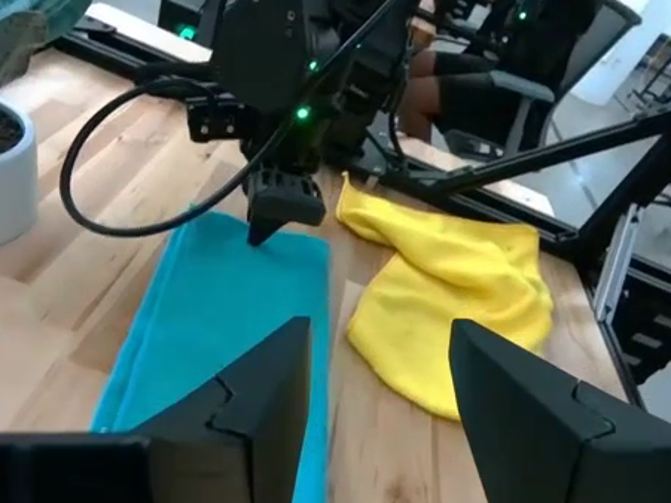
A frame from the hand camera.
Okay, the point at 347,231 versus the point at 125,240: which one's closer to the camera?
point at 125,240
Okay, the point at 506,113 versus the point at 219,165: which one's closer to the camera?
point at 219,165
Okay, the point at 453,444 versus the point at 461,344: which one's closer to the camera?
point at 461,344
Estimate the distance between the camera and the point at 55,139. (Unit: metres) Just the number.
0.463
